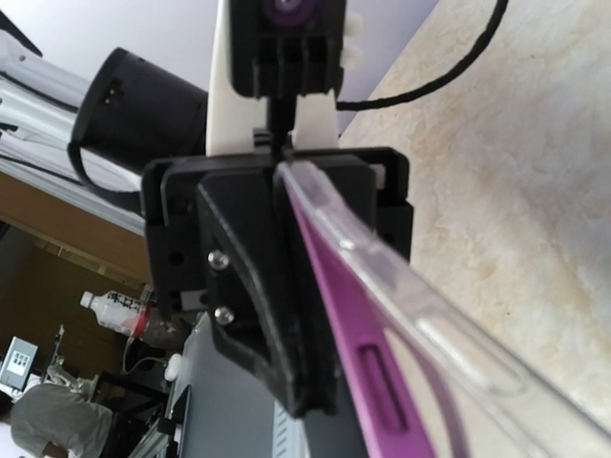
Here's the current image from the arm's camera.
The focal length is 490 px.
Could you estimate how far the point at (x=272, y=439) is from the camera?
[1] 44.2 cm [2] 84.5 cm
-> [1] 44.2 cm
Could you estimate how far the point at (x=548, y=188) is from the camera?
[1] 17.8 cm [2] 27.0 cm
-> [2] 27.0 cm
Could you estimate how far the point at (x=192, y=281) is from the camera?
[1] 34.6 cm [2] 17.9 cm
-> [2] 17.9 cm
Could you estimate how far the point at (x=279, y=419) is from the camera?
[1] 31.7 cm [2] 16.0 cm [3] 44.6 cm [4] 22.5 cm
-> [3] 44.6 cm
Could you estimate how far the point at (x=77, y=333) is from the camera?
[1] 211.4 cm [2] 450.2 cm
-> [2] 450.2 cm
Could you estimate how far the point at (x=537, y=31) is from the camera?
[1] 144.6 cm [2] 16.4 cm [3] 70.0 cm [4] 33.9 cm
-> [4] 33.9 cm
